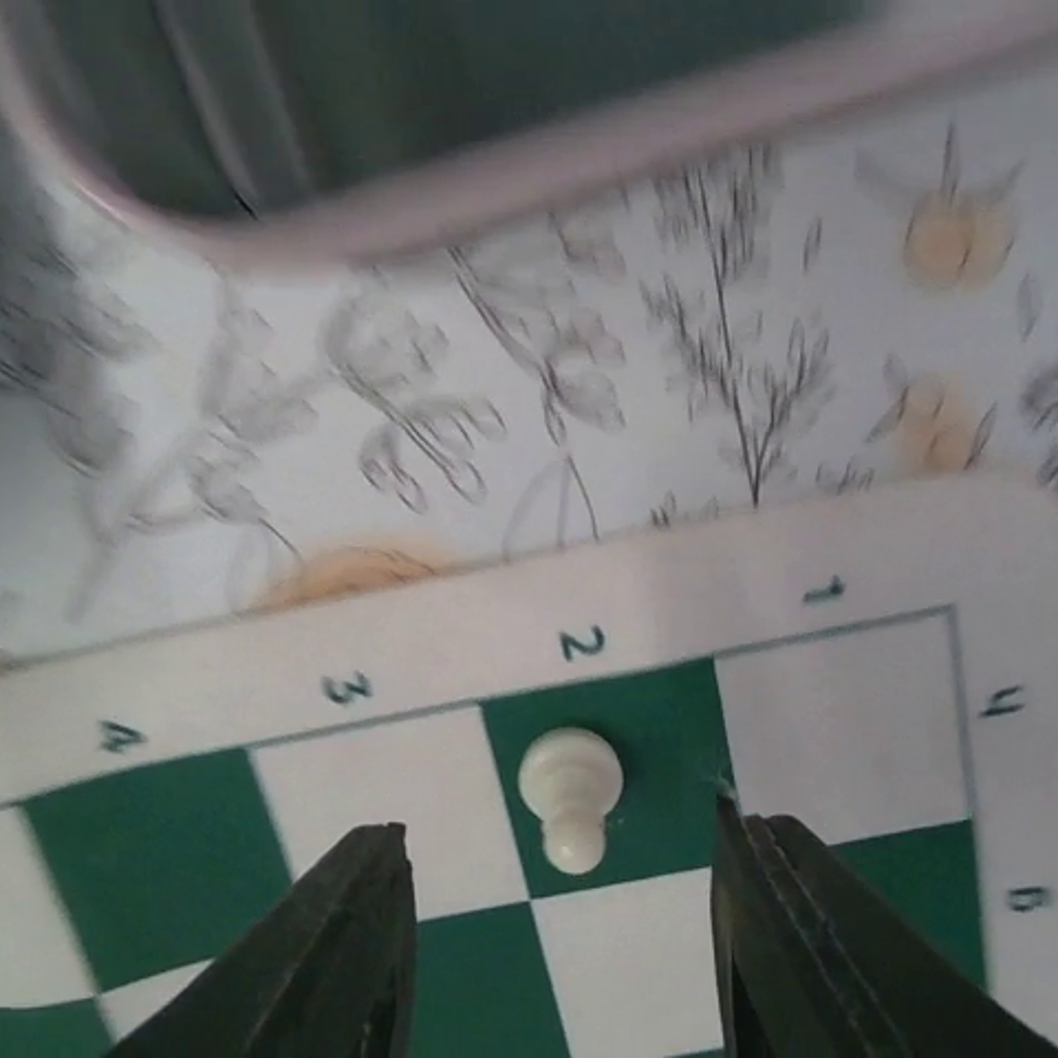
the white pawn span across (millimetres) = 15
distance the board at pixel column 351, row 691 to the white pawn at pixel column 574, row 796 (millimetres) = 38
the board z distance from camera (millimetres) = 147
